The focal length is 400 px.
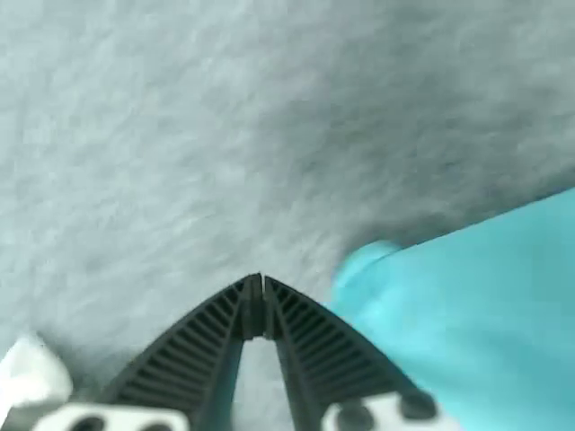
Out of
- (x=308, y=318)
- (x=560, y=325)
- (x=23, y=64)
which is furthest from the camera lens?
(x=23, y=64)

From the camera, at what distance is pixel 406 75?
0.171 metres

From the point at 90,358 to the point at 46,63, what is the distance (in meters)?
0.157

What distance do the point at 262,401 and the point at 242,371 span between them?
17 millimetres

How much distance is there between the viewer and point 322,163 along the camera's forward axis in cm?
18.1

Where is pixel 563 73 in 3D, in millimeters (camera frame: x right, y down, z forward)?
(108, -56, 158)

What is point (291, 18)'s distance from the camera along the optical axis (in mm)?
180

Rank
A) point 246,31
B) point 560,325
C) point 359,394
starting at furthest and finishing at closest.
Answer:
1. point 246,31
2. point 560,325
3. point 359,394

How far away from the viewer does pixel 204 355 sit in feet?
0.307

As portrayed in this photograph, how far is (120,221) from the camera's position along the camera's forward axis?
0.677 feet

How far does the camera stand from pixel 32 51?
212 mm

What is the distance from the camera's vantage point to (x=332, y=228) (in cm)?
18.2

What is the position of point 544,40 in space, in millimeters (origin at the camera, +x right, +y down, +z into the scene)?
(101, -69, 159)

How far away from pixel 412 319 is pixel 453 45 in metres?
0.115

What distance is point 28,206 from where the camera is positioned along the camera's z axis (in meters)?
0.220

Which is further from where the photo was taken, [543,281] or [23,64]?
[23,64]

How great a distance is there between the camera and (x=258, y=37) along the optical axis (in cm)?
18.4

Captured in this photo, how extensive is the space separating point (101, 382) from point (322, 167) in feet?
0.532

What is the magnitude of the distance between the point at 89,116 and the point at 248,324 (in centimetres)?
15.0

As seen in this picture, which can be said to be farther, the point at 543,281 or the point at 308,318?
the point at 543,281

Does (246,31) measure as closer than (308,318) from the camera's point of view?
No

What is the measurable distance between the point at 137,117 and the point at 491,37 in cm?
16.2

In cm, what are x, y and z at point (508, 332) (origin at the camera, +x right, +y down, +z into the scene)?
(9.0, 4.7, 16.6)
